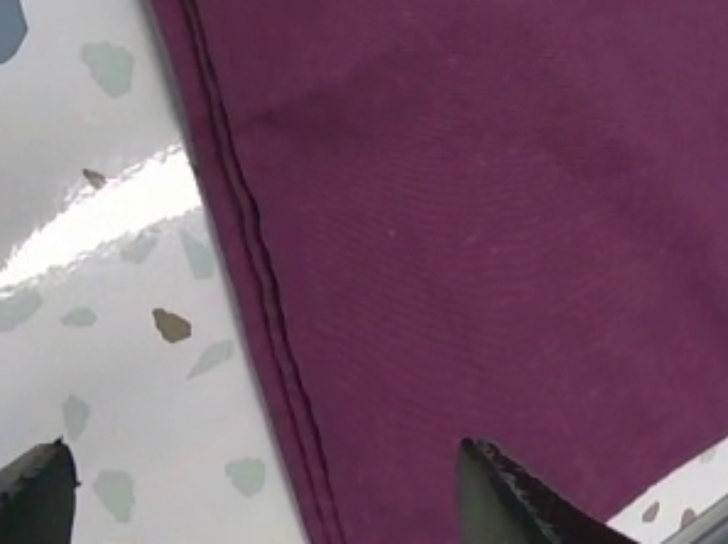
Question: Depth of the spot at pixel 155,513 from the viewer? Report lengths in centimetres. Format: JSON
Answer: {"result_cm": 25.7}

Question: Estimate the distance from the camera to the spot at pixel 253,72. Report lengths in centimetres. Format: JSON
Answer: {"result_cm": 23.5}

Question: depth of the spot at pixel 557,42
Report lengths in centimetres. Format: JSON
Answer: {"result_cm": 28.8}

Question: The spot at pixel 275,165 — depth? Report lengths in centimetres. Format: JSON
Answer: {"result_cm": 24.5}

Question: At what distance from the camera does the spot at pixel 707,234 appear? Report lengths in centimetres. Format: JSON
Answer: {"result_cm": 34.7}

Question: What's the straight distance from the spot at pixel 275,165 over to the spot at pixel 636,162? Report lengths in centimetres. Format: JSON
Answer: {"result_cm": 13.4}

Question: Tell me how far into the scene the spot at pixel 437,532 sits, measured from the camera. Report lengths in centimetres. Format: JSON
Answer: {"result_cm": 30.9}

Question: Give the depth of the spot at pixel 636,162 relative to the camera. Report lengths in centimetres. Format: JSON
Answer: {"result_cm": 31.9}

